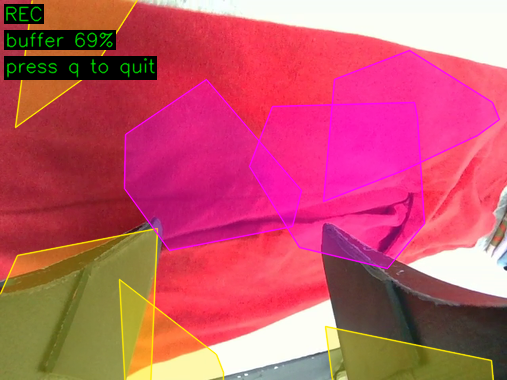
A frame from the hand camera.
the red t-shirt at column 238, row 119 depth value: 6.1 in
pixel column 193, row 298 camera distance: 8.4 in
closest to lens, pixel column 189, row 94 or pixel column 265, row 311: pixel column 189, row 94
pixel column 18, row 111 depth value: 4.3 in
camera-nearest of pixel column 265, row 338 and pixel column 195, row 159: pixel column 195, row 159
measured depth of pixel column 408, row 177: 10.3 in
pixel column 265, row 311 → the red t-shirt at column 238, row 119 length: 7.1 in
